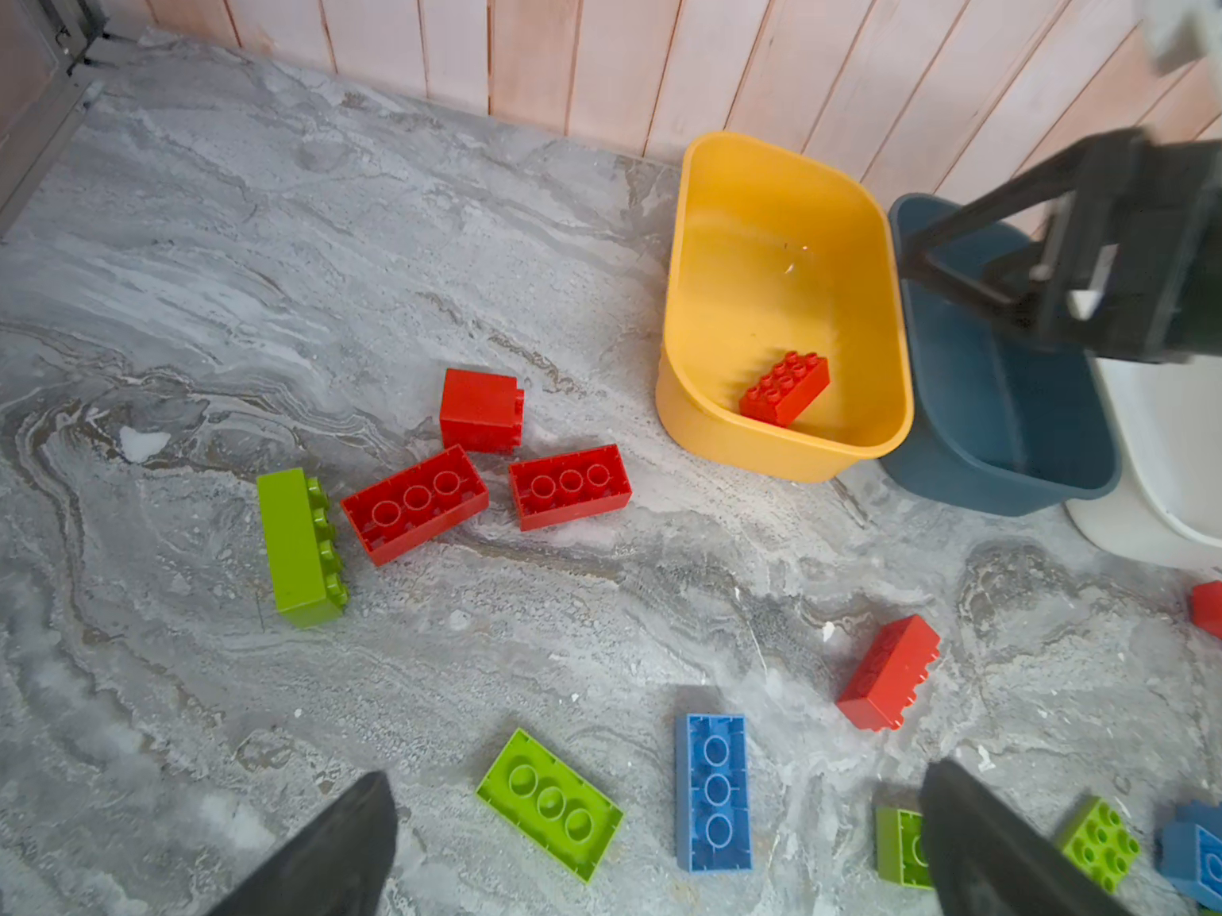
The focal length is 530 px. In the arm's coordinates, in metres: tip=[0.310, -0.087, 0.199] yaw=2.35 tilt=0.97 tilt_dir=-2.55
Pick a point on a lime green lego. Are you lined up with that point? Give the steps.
Lime green lego: at (533, 788)
Where the gripper would land if lowered vertically: (559, 783)
Gap right in the image ≈ -0.012 m
Gap up in the image ≈ -0.002 m
Image right, in the arm's axes = (cos(yaw), sin(yaw)) = (cos(2.35), sin(2.35)) = (-0.703, 0.711)
Image up, in the arm's axes = (-sin(yaw), cos(yaw)) = (-0.711, -0.703)
Move = gap right · image right + gap up · image up = -0.012 · (-0.703, 0.711) + (-0.002) · (-0.711, -0.703) = (0.010, -0.007) m
Goal = tip + move = (0.310, -0.087) + (0.010, -0.007) = (0.320, -0.094) m
Distance to move = √(0.010² + (-0.007)²) = 0.012 m
Lined up (within 0.02 m)? 0.012 < 0.02, so yes
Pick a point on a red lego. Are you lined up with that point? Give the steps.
Red lego: at (432, 498)
Where the gripper would land if lowered vertically: (559, 783)
Gap right in the image ≈ -0.077 m
Gap up in the image ≈ 0.123 m
Image right, in the arm's axes = (cos(yaw), sin(yaw)) = (cos(2.35), sin(2.35)) = (-0.703, 0.711)
Image up, in the arm's axes = (-sin(yaw), cos(yaw)) = (-0.711, -0.703)
Move = gap right · image right + gap up · image up = -0.077 · (-0.703, 0.711) + 0.123 · (-0.711, -0.703) = (-0.033, -0.141) m
Goal = tip + move = (0.310, -0.087) + (-0.033, -0.141) = (0.277, -0.228) m
Distance to move = √((-0.033)² + (-0.141)²) = 0.145 m
Lined up (within 0.02 m)? 0.145 ≥ 0.02, so no
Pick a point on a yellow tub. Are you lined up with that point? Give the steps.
Yellow tub: at (781, 272)
Where the gripper would land if lowered vertically: (559, 783)
Gap right in the image ≈ 0.151 m
Gap up in the image ≈ 0.351 m
Image right, in the arm's axes = (cos(yaw), sin(yaw)) = (cos(2.35), sin(2.35)) = (-0.703, 0.711)
Image up, in the arm's axes = (-sin(yaw), cos(yaw)) = (-0.711, -0.703)
Move = gap right · image right + gap up · image up = 0.151 · (-0.703, 0.711) + 0.351 · (-0.711, -0.703) = (-0.356, -0.139) m
Goal = tip + move = (0.310, -0.087) + (-0.356, -0.139) = (-0.046, -0.226) m
Distance to move = √((-0.356)² + (-0.139)²) = 0.382 m
Lined up (within 0.02 m)? 0.382 ≥ 0.02, so no
